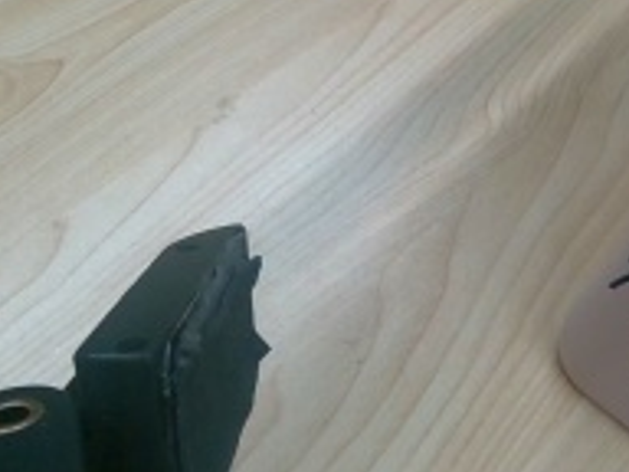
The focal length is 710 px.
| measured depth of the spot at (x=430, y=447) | 0.233 meters. |
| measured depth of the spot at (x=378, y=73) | 0.316 meters. |
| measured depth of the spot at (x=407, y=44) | 0.326 meters. |
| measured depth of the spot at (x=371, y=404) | 0.240 meters. |
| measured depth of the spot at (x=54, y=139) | 0.287 meters. |
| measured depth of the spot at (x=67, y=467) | 0.067 meters. |
